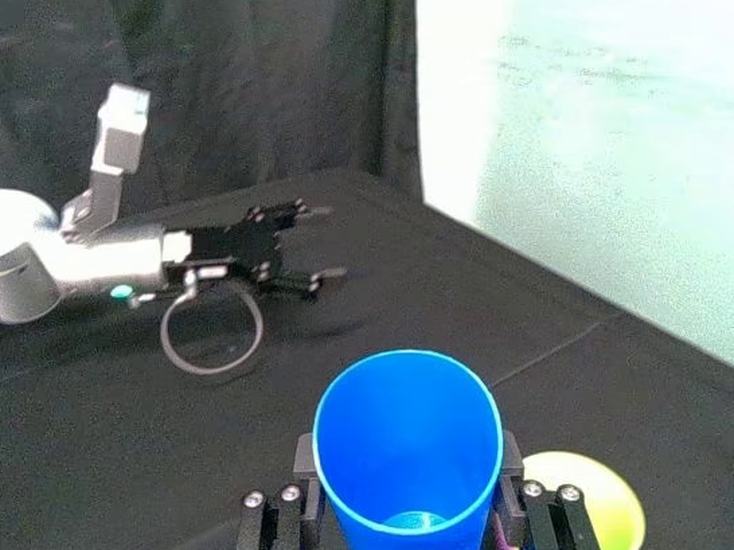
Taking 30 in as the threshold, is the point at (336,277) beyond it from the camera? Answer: no
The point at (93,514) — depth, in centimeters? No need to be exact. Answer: Somewhere near 36 cm.
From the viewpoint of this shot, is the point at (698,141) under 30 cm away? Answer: no
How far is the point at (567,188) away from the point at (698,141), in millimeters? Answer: The distance is about 232 mm.
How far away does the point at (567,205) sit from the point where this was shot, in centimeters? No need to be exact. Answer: 90 cm.
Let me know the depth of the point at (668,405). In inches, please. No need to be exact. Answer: About 16 in.
